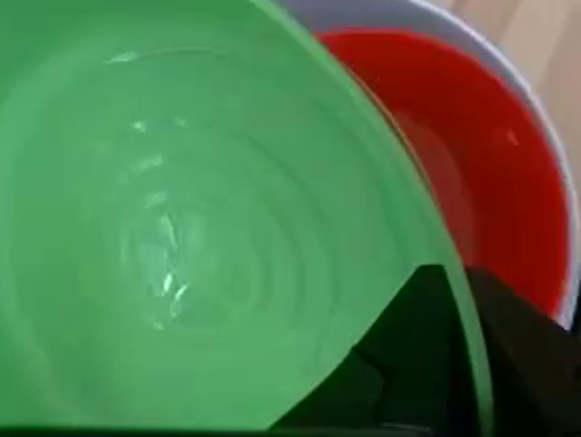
Can you measure the green bowl at (87, 213) to the red bowl at (475, 171)? No need to be exact. Write numbers in words.
Answer: one hundred thirty-eight millimetres
The green bowl at (87, 213): less than 80 millimetres from camera? (Y/N)
Answer: N
Depth of the red bowl at (475, 171) from the viewer? No need to be exact. Write numbers in words.
Answer: two hundred thirty-four millimetres
Measure point (19, 349) to point (527, 45), straight line. No need to be exact. Write numbers in words.
Answer: two hundred twenty-five millimetres
Tell me the distance between the camera and point (206, 219). No need to be exact. Write numbers in words.
Answer: one hundred forty-two millimetres
